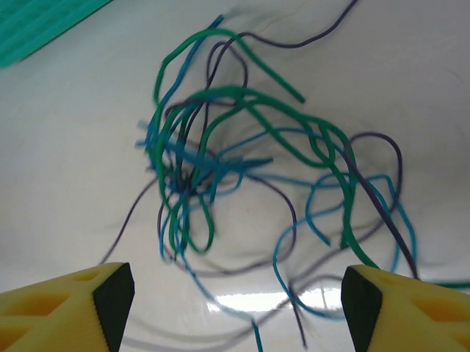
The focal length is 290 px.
Operator: Are my finger tips less than 11 cm off from the teal basket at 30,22? Return a boolean.
Robot: False
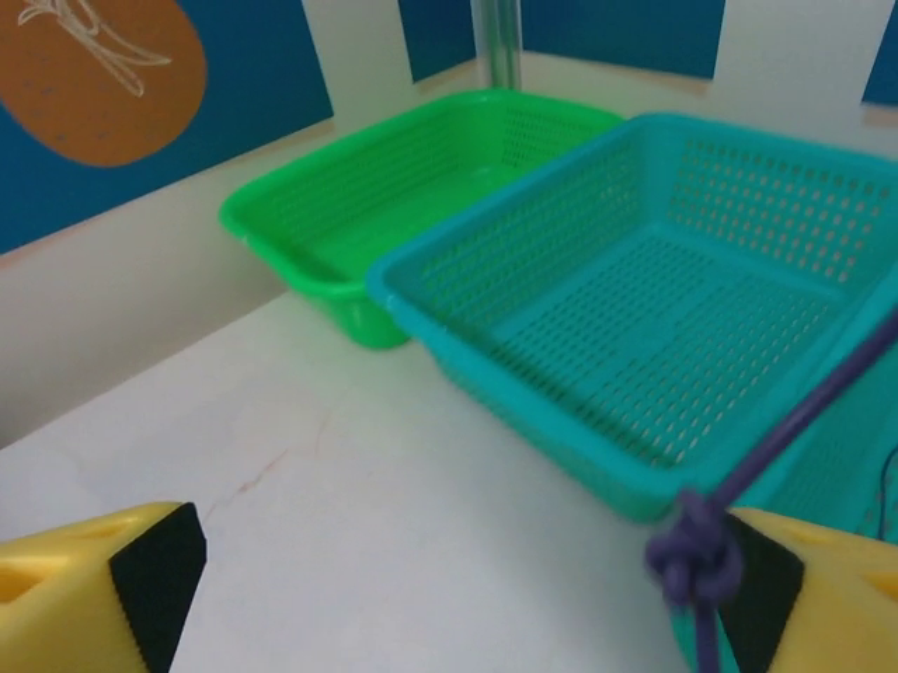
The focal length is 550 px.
Operator: Are my finger tips less than 21 cm off from the teal basket at 647,297? Return a boolean.
Robot: False
